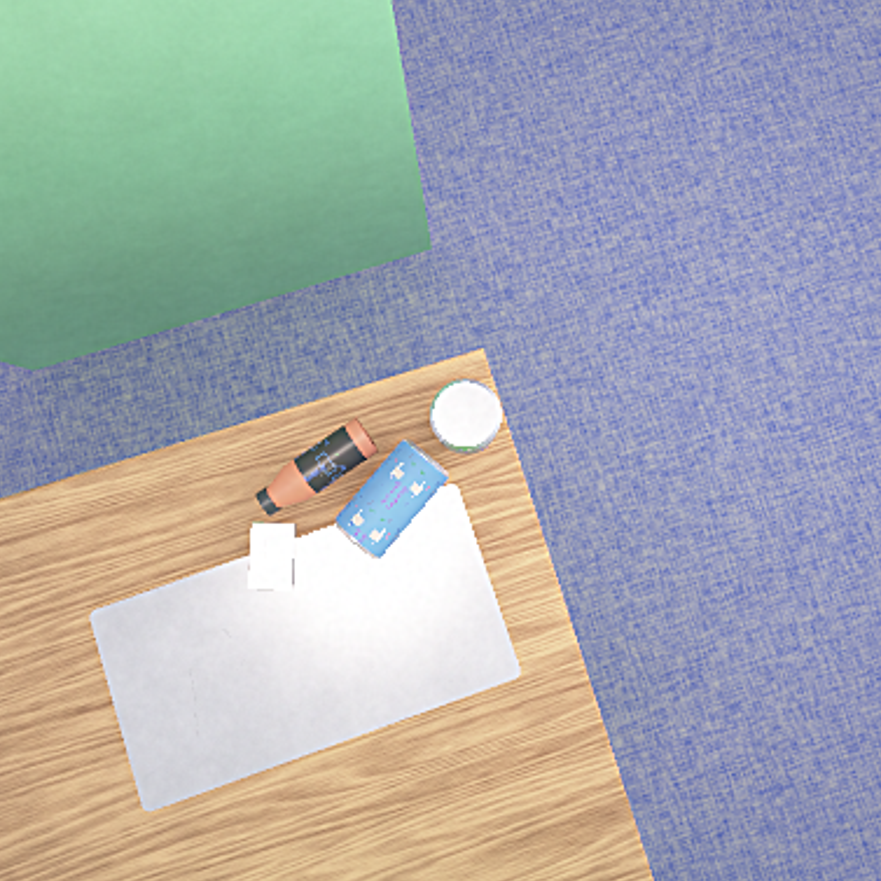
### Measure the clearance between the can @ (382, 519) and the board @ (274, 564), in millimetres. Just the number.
51

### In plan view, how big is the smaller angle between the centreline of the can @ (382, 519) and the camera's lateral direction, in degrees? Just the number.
49

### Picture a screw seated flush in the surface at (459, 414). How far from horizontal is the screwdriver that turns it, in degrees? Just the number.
90

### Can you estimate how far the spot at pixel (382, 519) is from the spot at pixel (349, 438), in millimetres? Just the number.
98

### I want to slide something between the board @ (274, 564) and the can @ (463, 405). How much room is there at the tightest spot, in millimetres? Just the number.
185

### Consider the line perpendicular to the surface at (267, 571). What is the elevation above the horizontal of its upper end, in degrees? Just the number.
89

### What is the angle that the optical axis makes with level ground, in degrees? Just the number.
86

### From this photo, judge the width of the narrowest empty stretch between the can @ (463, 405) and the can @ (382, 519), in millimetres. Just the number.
19

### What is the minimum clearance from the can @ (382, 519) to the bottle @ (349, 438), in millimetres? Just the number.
14

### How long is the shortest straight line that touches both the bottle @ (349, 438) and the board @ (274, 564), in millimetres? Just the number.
10

